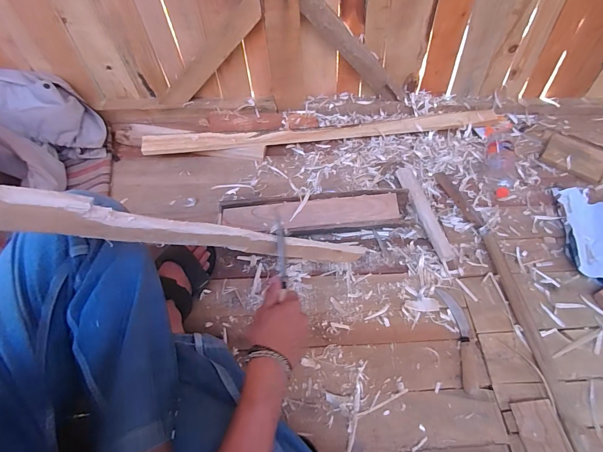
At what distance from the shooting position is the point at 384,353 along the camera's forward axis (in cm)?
62.3

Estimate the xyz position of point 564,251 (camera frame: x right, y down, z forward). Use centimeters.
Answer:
(60.1, 5.9, 72.9)

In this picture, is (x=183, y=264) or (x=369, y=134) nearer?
(x=183, y=264)

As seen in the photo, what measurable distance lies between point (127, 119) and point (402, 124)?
0.770 meters

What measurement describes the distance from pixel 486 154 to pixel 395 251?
43.7cm

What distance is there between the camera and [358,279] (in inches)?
27.73

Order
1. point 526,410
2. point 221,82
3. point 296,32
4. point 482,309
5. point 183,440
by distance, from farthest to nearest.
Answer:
point 221,82 → point 296,32 → point 482,309 → point 526,410 → point 183,440

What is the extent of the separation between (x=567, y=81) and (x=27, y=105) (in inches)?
57.26

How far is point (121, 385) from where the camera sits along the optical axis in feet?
1.484

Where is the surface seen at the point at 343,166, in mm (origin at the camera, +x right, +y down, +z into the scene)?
(113, -157, 879)

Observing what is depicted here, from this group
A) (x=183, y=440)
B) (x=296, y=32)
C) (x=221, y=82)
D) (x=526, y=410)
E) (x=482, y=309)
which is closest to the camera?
(x=183, y=440)

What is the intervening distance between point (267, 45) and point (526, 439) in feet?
3.214

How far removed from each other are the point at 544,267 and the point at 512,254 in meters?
0.070

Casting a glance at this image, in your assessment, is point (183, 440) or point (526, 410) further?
point (526, 410)

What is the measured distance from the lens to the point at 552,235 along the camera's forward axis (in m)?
0.761

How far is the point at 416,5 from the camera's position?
80.8cm

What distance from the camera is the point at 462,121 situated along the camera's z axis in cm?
94.0

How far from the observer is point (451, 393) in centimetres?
58.2

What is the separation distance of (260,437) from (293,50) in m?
0.843

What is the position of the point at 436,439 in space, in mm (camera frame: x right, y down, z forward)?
(224, 353, 544)

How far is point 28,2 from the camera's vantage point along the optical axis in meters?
0.808

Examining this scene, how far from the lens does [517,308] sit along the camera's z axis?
65.7 cm
